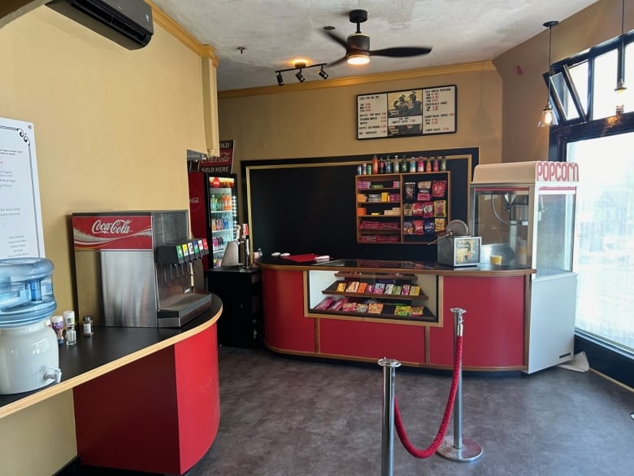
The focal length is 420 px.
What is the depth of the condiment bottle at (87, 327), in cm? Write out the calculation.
Endpoints: (87, 315), (87, 336)
Real size ≈ 12.8 cm
Apparent size = 336 − 315 = 21 px
Depth = focal length × real size ÷ apparent size = 420 × 12.8 ÷ 21 = 256.0 cm
